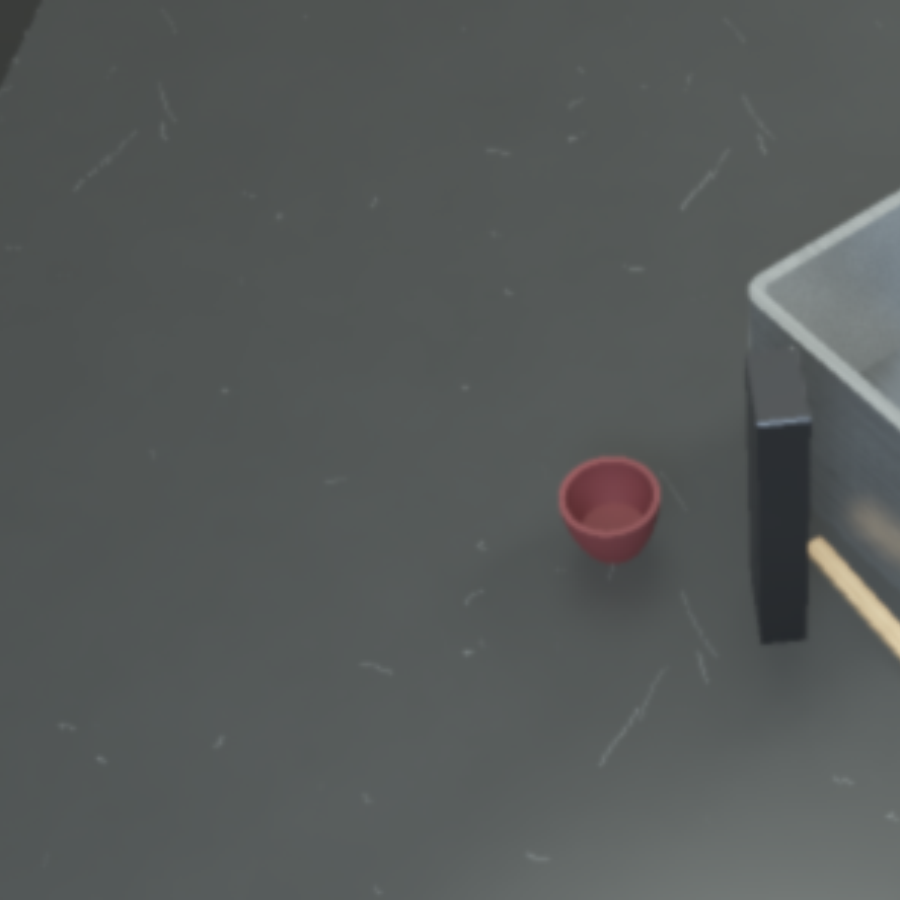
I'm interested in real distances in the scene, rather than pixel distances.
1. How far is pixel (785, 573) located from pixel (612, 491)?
115 mm
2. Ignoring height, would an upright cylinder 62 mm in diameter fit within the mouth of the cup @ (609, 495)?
no
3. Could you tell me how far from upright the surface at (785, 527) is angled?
0°
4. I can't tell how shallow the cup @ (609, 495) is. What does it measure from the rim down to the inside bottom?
24 mm
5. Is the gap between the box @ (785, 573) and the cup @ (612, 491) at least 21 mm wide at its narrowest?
yes
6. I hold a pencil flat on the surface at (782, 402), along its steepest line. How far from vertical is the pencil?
90°
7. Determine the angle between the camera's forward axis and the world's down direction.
41°
